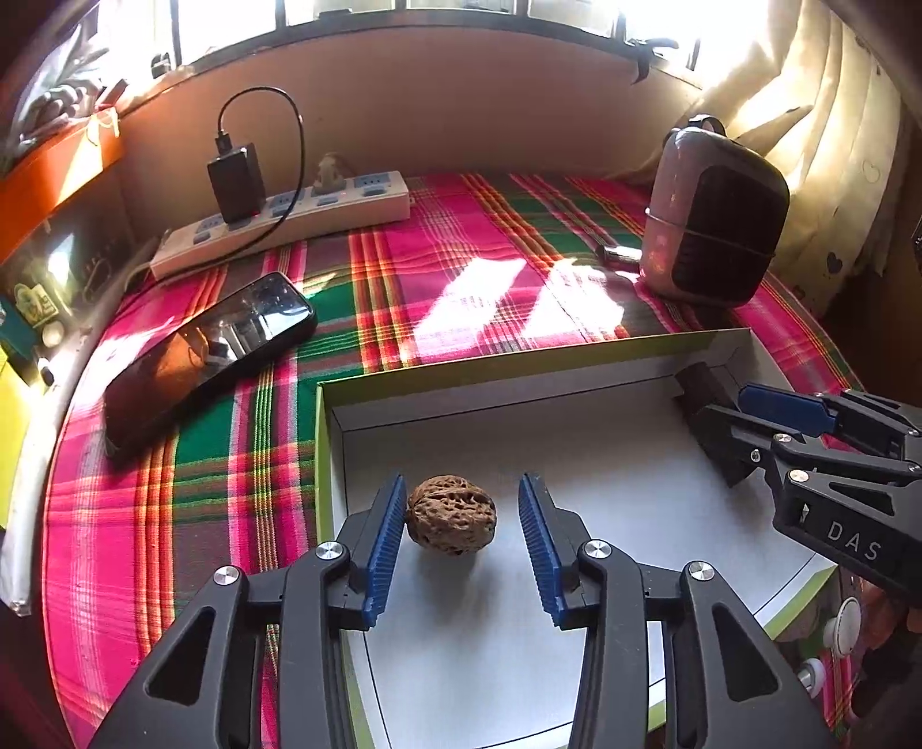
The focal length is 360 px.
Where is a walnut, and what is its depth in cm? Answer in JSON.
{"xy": [449, 513], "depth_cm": 10.5}
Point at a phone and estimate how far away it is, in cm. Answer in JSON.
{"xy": [225, 344], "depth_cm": 17.2}
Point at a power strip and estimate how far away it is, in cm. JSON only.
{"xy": [369, 199], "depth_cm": 25.6}
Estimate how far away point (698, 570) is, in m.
0.063
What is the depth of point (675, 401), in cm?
16.8
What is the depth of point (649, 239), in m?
0.207
